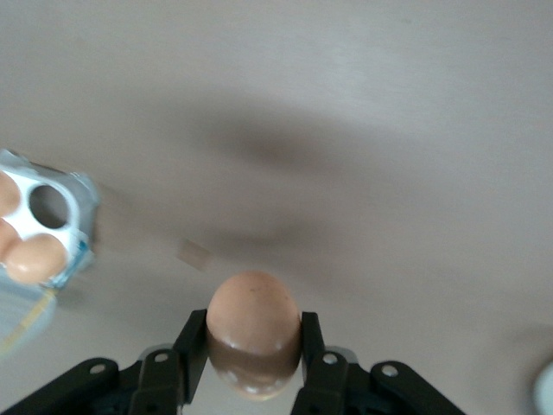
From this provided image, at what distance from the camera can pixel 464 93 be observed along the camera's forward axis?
10.00 inches

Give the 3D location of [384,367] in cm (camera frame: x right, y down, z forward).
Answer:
(3.5, 5.2, 10.9)

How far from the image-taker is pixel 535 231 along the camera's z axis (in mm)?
281

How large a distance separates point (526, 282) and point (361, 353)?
163mm

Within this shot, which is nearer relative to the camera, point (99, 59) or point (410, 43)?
point (410, 43)

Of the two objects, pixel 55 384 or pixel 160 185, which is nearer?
pixel 55 384

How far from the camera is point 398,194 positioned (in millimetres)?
282

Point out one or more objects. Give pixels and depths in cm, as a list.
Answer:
- egg [254,324]: 13.7 cm

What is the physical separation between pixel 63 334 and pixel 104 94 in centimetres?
26.1

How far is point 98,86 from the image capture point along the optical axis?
277 mm

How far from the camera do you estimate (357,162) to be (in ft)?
0.910

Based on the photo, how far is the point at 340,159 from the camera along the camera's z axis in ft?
0.911

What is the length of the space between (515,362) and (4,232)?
1.559ft

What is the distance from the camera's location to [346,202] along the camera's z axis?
288mm

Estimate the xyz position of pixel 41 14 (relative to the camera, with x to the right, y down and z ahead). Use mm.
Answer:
(-189, -155, 264)

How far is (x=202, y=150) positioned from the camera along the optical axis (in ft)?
0.938

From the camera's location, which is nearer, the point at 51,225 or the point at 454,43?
the point at 454,43

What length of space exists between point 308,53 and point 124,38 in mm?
146
